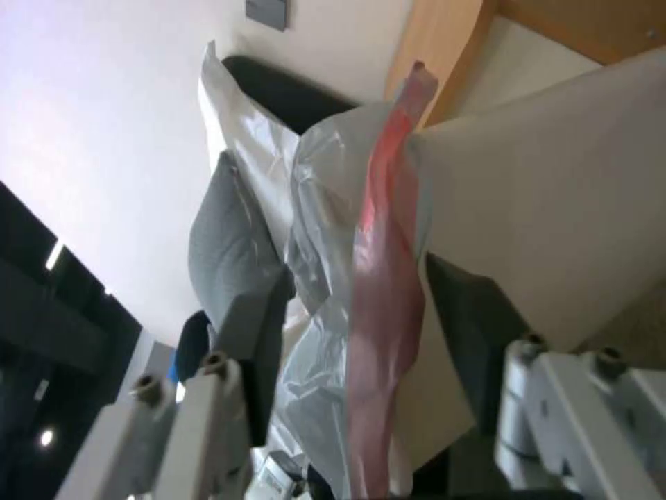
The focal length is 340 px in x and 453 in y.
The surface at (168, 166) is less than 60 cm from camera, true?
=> nope
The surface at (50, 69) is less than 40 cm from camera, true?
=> nope
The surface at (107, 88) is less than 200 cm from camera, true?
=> yep
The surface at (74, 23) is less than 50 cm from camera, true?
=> nope
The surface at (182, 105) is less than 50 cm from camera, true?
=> nope
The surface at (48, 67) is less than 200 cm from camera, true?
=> yep
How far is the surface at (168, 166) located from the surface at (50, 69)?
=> 35.1 cm
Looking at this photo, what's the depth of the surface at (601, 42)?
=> 28.1 cm
